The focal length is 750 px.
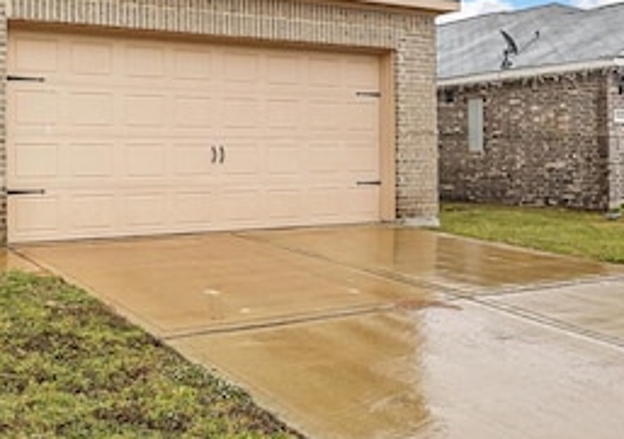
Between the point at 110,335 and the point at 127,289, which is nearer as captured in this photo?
the point at 110,335

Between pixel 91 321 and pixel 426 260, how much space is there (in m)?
3.97

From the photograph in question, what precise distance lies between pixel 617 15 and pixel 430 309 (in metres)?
12.5

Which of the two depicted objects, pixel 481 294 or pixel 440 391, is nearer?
pixel 440 391

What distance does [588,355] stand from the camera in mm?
5023

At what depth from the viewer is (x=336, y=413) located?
3725 mm

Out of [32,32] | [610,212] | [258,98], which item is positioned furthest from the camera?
[610,212]

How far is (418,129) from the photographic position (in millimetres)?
10874

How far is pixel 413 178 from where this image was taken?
35.6 ft

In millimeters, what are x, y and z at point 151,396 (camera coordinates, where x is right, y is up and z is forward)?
(-780, -835, 3648)

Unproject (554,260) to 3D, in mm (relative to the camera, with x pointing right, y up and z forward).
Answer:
(2312, -347, 8294)

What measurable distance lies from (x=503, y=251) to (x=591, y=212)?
562cm

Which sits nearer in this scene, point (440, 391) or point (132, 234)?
point (440, 391)

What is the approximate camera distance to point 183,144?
29.3 ft

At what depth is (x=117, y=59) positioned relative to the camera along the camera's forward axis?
8.30m

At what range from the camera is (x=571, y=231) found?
1072 cm

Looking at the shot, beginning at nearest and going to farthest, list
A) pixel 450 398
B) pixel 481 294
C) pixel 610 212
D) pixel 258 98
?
pixel 450 398, pixel 481 294, pixel 258 98, pixel 610 212

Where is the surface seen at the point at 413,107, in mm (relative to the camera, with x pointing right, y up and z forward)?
(1336, 1582, 10802)

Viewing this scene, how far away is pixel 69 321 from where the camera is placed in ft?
15.8

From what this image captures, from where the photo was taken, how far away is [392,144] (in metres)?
10.7

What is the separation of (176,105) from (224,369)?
17.2ft

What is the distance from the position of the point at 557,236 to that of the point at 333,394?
682cm

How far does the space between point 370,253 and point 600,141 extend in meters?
7.36
